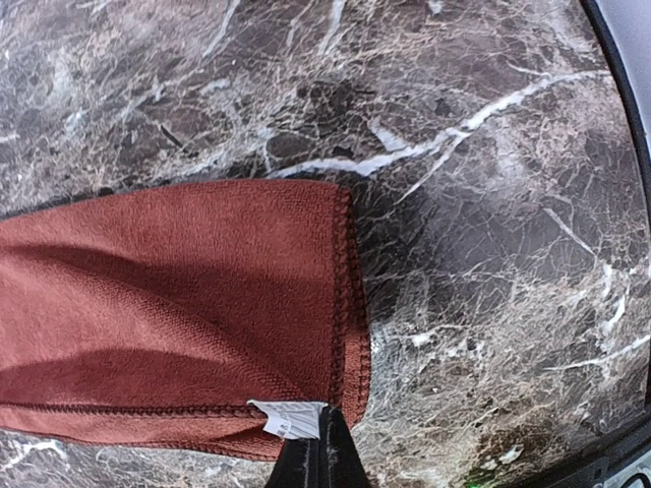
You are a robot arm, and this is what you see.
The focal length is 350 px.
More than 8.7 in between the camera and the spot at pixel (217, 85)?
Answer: No.
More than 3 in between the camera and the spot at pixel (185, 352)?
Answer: Yes.
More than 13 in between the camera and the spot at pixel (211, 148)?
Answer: No.
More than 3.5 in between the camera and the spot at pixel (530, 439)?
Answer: Yes.
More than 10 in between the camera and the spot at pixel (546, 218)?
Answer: No.
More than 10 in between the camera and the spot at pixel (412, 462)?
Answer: No.
